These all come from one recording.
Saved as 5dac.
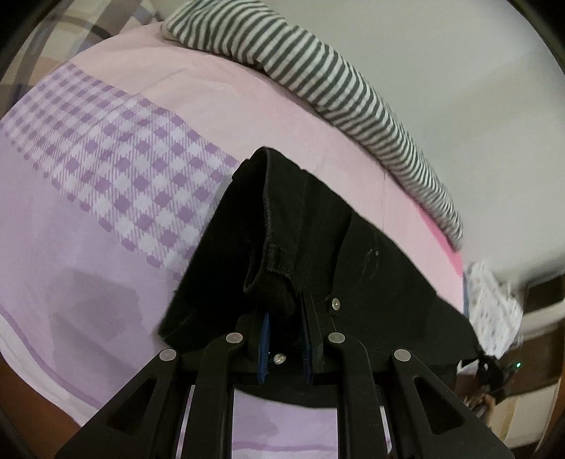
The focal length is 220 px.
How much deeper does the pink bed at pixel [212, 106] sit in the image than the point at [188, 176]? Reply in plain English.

My estimate is 3.7cm.

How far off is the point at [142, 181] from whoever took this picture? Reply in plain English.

The camera is 15.2cm from the point at [142, 181].

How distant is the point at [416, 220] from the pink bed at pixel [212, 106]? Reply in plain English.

Just about 47.3cm.

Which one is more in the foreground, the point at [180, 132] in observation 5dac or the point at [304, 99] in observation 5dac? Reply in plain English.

That's the point at [180, 132] in observation 5dac.

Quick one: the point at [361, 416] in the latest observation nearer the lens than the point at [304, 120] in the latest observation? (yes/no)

Yes

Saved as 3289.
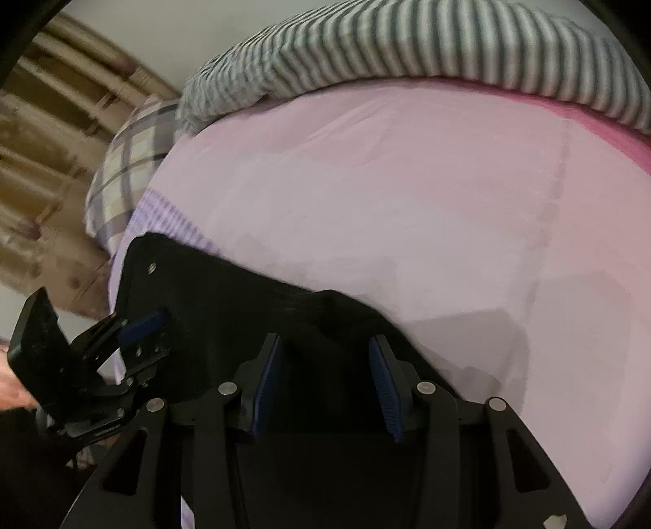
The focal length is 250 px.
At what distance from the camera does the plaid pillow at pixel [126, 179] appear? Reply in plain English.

That's 51.4cm.

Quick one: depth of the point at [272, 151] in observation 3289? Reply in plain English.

27.6cm.

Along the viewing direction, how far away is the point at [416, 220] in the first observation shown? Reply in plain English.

44.1cm or so.

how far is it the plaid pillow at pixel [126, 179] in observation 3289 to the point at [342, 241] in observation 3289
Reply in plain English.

Estimated: 71.5cm.

